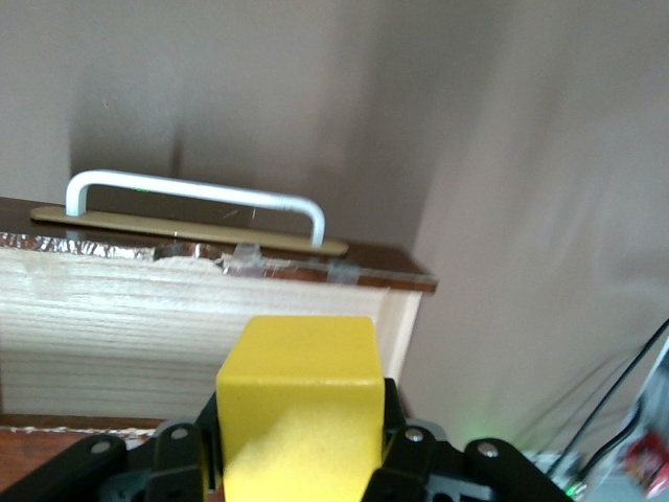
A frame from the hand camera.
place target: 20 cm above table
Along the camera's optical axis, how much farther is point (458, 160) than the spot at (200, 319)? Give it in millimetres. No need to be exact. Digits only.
99
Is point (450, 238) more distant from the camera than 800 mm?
Nope
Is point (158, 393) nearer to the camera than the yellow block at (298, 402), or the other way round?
yellow block at (298, 402)
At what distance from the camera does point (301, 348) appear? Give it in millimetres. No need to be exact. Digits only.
141
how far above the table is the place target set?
20 cm
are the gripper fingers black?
Yes, they're black.
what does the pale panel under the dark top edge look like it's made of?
It looks like light-coloured wood.
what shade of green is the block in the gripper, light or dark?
Yellow
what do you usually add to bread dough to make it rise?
Yeast
